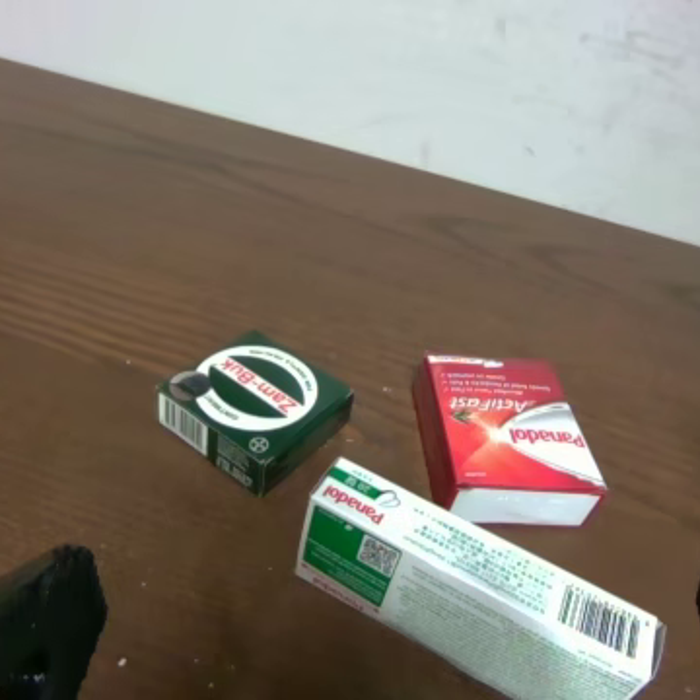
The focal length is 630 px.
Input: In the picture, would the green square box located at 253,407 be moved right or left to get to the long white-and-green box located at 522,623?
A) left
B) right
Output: B
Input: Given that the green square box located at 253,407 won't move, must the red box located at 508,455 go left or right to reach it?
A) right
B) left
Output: B
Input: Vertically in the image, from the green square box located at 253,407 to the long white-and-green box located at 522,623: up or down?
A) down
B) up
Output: A
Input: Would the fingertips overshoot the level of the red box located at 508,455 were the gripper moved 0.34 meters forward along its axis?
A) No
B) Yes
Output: B
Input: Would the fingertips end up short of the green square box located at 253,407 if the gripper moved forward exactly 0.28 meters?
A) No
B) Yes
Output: A
